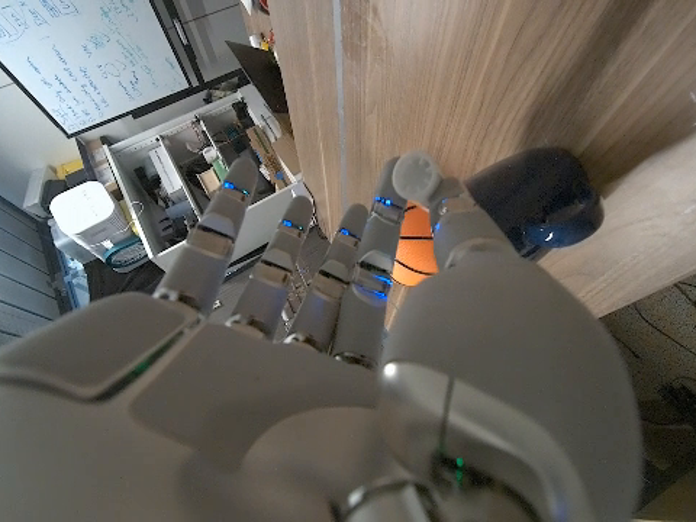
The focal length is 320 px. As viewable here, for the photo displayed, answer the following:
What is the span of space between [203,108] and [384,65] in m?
2.304

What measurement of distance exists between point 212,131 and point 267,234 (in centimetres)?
85.9

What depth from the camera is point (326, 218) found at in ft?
3.329

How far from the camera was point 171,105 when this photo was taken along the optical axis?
225.0 cm

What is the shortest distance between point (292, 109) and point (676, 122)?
0.749m

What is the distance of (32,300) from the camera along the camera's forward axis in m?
2.033

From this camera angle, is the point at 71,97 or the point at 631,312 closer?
the point at 631,312

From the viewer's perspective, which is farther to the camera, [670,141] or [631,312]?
[631,312]

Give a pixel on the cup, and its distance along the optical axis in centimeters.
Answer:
[540, 196], 22.7 centimeters

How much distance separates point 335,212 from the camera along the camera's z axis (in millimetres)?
906

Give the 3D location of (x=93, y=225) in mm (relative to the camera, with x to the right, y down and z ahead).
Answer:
(-1417, -180, 1848)

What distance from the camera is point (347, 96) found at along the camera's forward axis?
0.529 meters

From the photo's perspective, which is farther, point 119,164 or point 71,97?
point 119,164

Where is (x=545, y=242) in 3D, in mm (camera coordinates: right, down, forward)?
(126, -10, 200)

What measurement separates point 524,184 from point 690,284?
50.61 inches

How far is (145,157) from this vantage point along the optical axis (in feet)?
7.577

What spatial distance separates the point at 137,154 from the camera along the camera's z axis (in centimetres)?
226.5

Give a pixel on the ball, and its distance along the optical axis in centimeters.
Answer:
(409, 250), 38.7 centimeters

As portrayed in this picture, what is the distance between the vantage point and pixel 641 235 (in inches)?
9.18
